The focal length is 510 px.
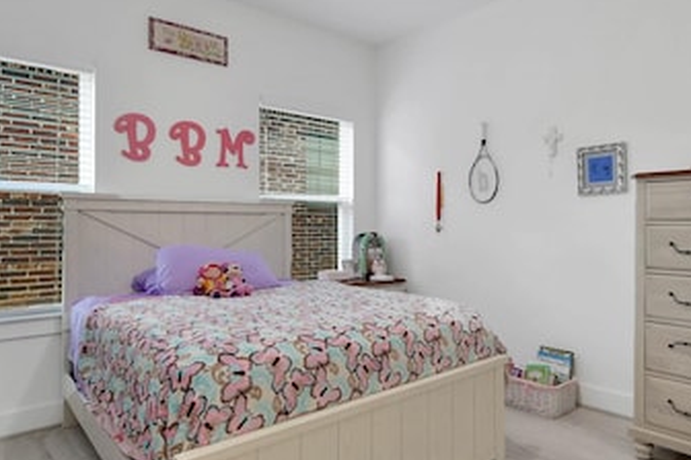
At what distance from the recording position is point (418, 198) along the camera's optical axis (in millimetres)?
4262

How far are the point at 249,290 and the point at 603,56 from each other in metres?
2.56

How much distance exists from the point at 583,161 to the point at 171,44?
9.23 ft

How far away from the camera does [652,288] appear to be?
2.27 m

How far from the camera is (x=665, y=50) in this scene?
2.69 metres

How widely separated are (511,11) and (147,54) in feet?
8.17

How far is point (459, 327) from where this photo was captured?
223 centimetres

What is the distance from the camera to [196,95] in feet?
12.0

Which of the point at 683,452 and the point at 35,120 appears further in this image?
the point at 35,120

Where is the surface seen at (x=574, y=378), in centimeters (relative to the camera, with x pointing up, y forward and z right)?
(-95, 310, 149)

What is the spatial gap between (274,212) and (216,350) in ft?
7.68

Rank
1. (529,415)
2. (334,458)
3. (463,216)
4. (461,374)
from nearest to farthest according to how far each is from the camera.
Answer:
(334,458), (461,374), (529,415), (463,216)

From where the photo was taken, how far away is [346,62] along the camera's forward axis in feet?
14.7

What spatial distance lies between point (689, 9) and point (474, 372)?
2.32 metres

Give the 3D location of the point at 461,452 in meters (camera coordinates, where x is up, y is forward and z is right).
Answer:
(-0.96, 2.16, 0.52)

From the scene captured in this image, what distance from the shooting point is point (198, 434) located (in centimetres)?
148

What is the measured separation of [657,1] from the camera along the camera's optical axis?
273 centimetres

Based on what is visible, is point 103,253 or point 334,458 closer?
point 334,458

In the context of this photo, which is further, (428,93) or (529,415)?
(428,93)

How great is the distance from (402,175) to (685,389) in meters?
2.77

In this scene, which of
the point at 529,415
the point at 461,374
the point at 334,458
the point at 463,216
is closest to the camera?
the point at 334,458

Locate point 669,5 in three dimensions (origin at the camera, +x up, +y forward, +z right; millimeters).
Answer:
(1282, 2675, 1853)

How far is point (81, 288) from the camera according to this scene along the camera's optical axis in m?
3.15
